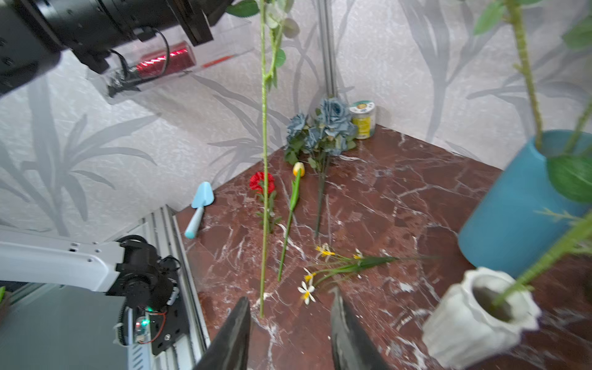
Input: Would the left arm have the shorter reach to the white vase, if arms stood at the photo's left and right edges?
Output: no
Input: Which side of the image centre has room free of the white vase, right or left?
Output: left
